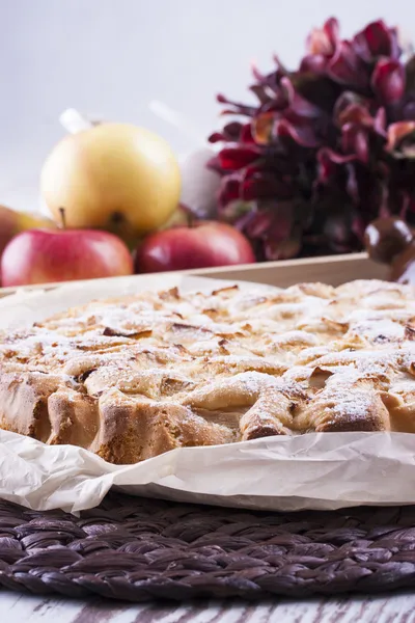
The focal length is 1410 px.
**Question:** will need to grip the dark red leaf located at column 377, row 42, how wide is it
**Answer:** About 2 cm

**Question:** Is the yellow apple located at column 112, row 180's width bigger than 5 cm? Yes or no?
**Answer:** Yes

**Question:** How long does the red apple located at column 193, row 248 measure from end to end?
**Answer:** About 6 cm

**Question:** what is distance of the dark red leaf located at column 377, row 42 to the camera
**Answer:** About 88 cm

